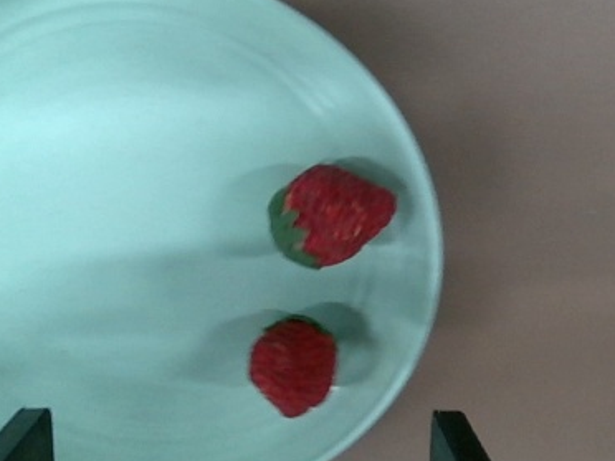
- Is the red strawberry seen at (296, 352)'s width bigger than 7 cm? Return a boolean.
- False
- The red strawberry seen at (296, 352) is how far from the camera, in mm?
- ~222 mm
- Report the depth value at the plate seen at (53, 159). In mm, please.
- ~215 mm
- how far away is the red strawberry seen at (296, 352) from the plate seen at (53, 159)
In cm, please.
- ~11 cm
